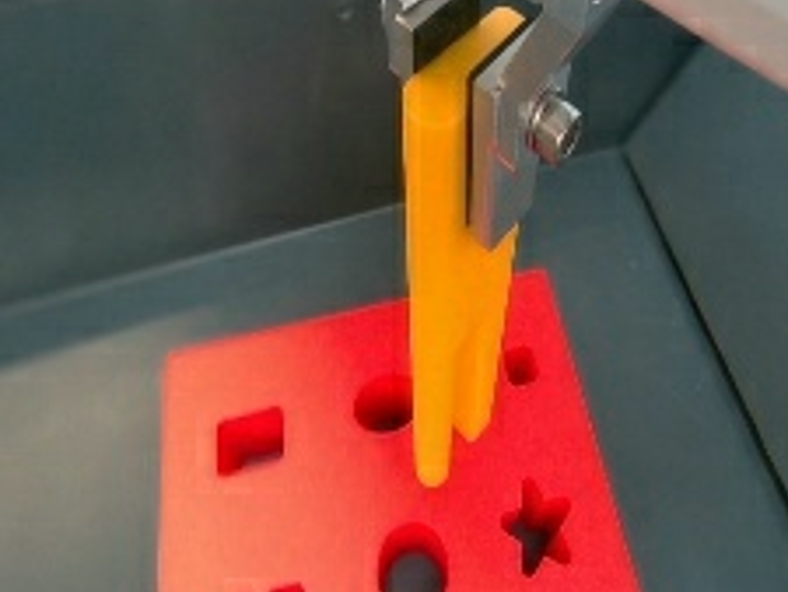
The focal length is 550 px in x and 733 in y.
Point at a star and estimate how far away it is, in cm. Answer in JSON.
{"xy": [537, 523], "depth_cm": 30.6}
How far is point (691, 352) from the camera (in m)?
0.38
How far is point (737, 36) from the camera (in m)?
0.07
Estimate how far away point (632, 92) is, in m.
0.43
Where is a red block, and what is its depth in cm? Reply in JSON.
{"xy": [295, 506], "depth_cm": 28.1}
